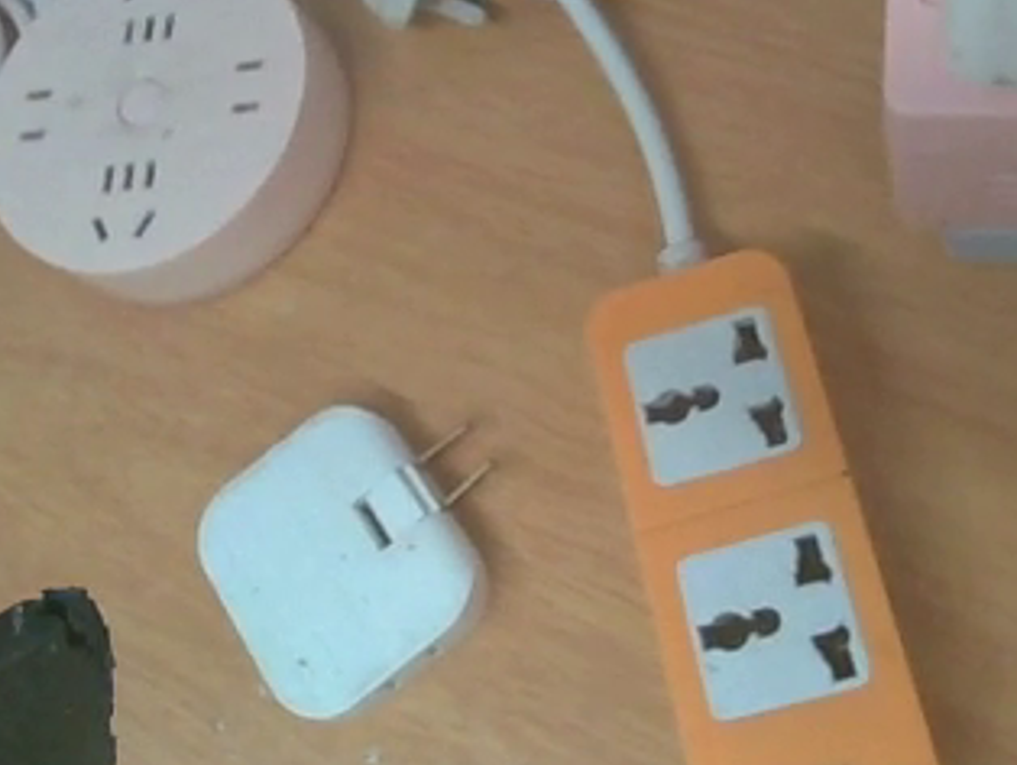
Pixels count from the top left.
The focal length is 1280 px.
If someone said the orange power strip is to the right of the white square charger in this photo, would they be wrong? No
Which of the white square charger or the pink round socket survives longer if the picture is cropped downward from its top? The white square charger
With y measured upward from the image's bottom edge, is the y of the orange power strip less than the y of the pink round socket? Yes
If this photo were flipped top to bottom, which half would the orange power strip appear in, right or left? Right
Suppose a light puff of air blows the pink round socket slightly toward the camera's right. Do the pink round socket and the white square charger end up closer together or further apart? Closer together
